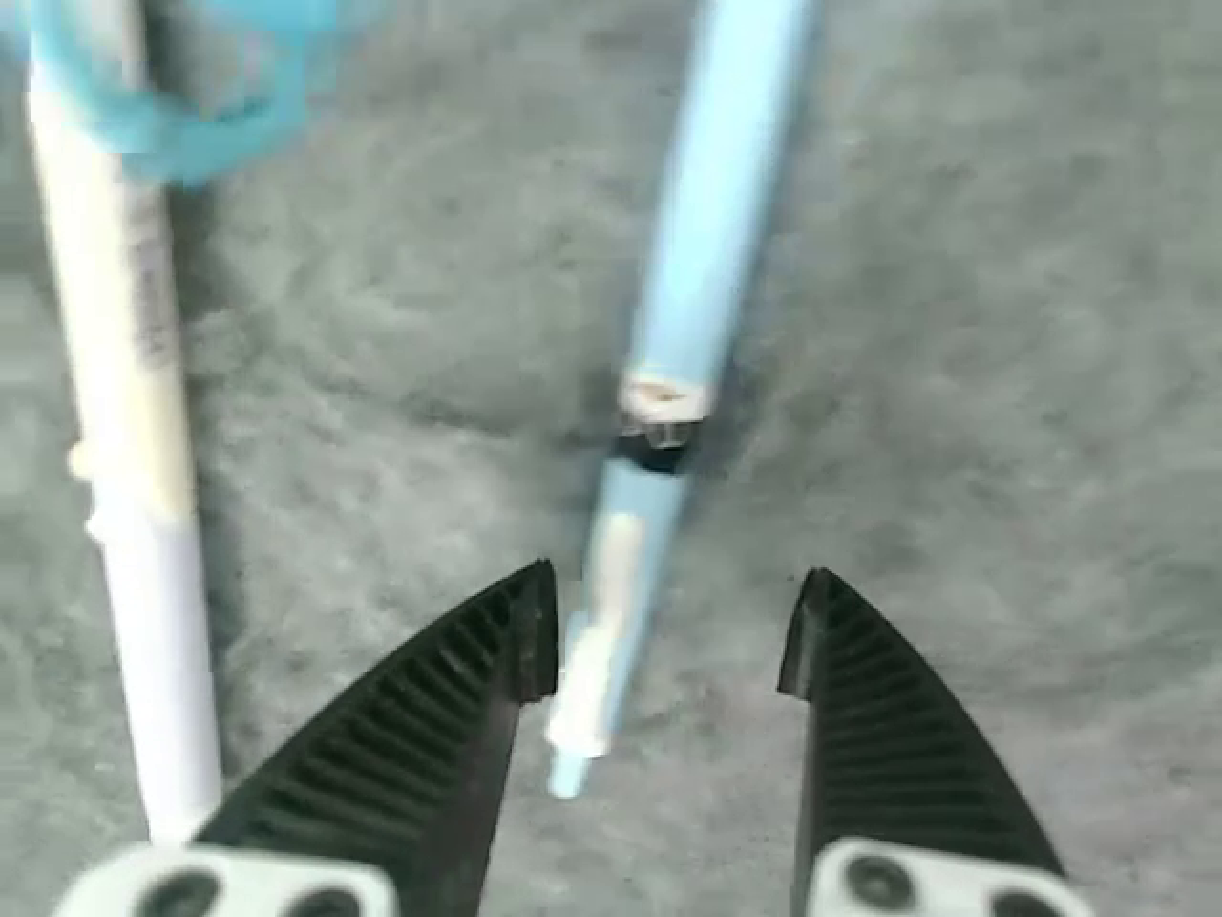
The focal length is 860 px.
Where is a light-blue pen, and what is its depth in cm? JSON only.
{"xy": [678, 325], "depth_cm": 11.3}
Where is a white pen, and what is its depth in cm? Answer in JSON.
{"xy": [121, 423], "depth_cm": 12.1}
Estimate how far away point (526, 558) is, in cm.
13.5
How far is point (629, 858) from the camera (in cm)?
16.3
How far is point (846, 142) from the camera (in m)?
0.108
